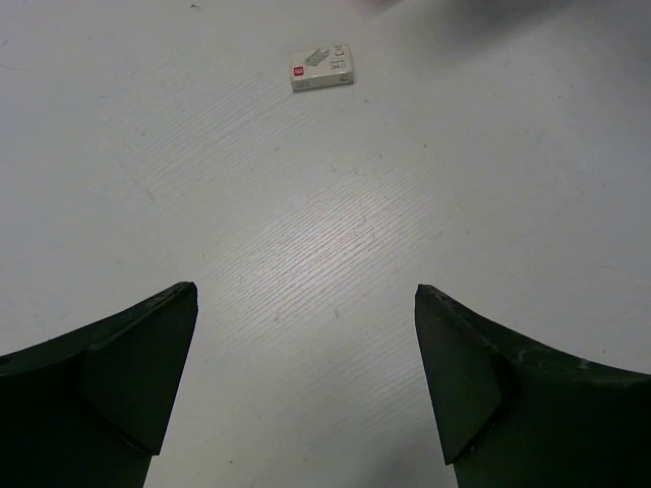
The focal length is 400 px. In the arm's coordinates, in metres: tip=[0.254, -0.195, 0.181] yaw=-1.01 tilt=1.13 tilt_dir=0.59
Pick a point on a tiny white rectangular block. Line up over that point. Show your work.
Tiny white rectangular block: at (323, 66)
Going straight down, the gripper lands at: (324, 322)
Gap right in the picture ≈ 0.000 m
Gap up in the picture ≈ 0.217 m
Picture right, in the arm's axes = (cos(yaw), sin(yaw)) = (cos(-1.01), sin(-1.01)) = (0.532, -0.847)
Picture up, in the arm's axes = (-sin(yaw), cos(yaw)) = (0.847, 0.532)
Move = gap right × picture right + gap up × picture up = 0.000 × (0.532, -0.847) + 0.217 × (0.847, 0.532) = (0.184, 0.115) m
Target = tip + move = (0.254, -0.195) + (0.184, 0.115) = (0.438, -0.080) m
Distance to move = √(0.184² + 0.115²) = 0.217 m
Lined up before the move (within 0.02 m)? 0.217 ≥ 0.02, so no
